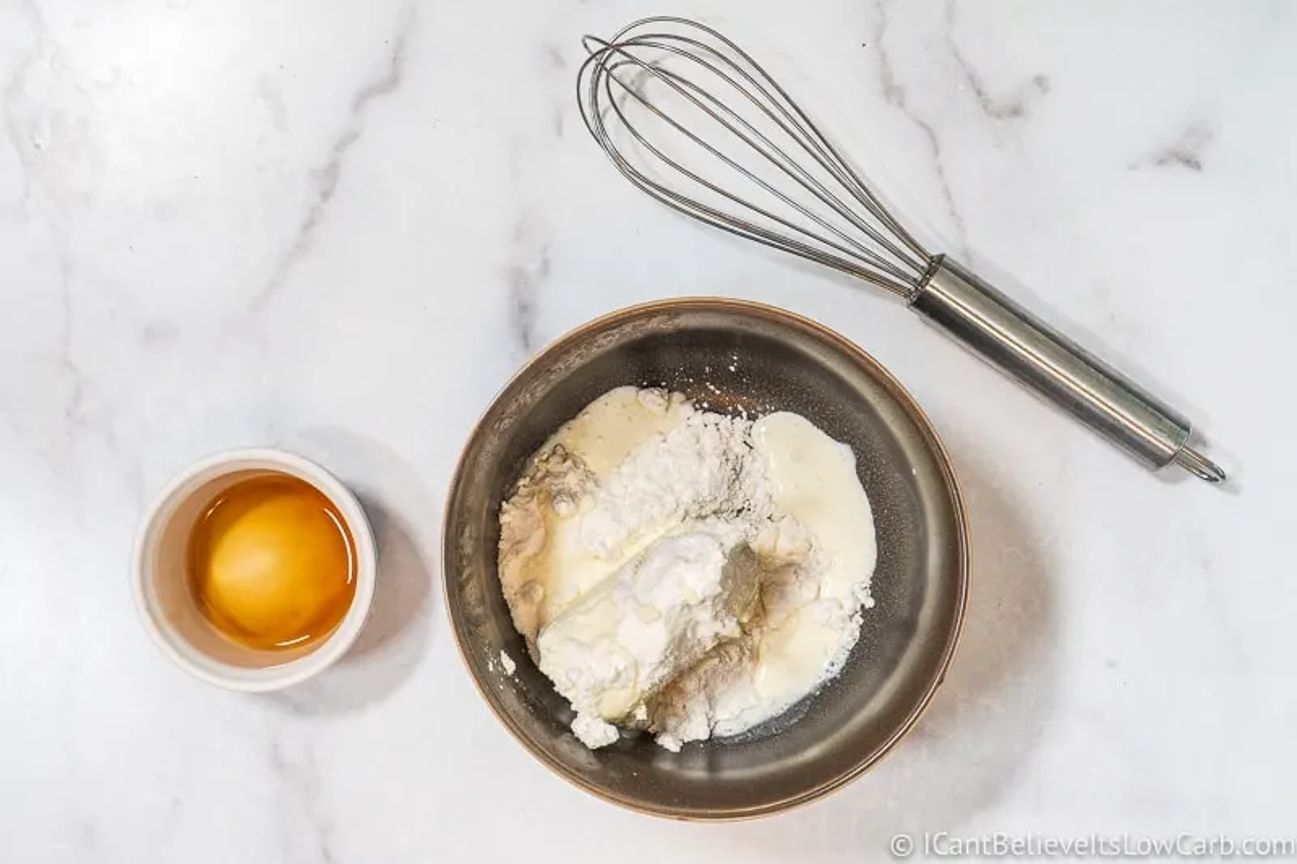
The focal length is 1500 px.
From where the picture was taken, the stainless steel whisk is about 0.524 m away.
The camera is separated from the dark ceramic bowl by 0.505 m.
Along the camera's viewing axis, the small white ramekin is 0.481 m out.
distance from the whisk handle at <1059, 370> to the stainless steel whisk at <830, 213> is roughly 0.096 m
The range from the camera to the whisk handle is 0.494 m.
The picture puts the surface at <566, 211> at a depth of 0.521 m.
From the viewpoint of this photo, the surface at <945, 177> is 0.525 m away.
